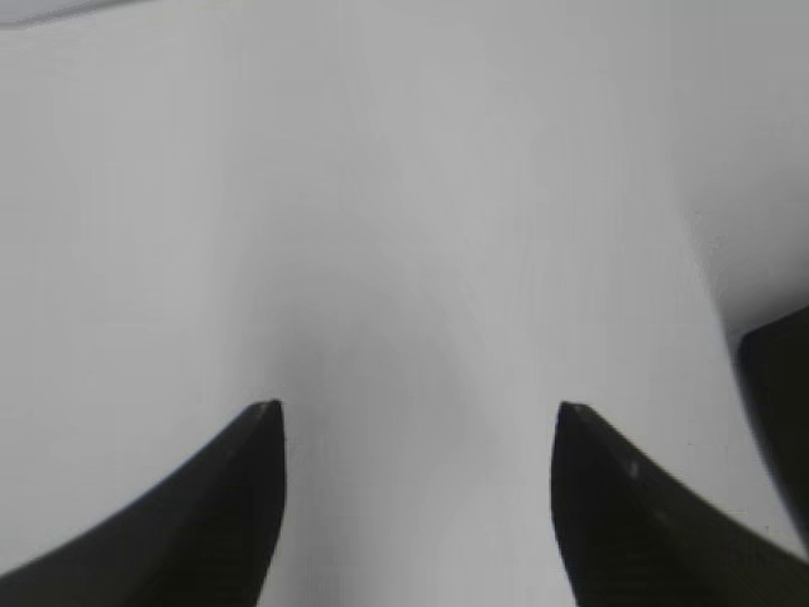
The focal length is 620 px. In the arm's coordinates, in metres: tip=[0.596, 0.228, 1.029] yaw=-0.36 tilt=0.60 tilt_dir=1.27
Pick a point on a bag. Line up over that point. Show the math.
Bag: at (774, 381)
Going straight down, the gripper lands at: (428, 444)
Offset right in the picture ≈ 0.161 m
Offset up in the picture ≈ 0.031 m
Picture right, in the arm's axes = (cos(yaw), sin(yaw)) = (cos(-0.36), sin(-0.36)) = (0.936, -0.352)
Picture up, in the arm's axes = (-sin(yaw), cos(yaw)) = (0.352, 0.936)
Move = offset right · picture right + offset up · picture up = 0.161 · (0.936, -0.352) + 0.031 · (0.352, 0.936) = (0.162, -0.028) m
New position = tip + move = (0.596, 0.228) + (0.162, -0.028) = (0.758, 0.200) m
Length of the move = √(0.162² + (-0.028)²) = 0.164 m
Lined up before the move (within 0.02 m)? 0.164 ≥ 0.02, so no
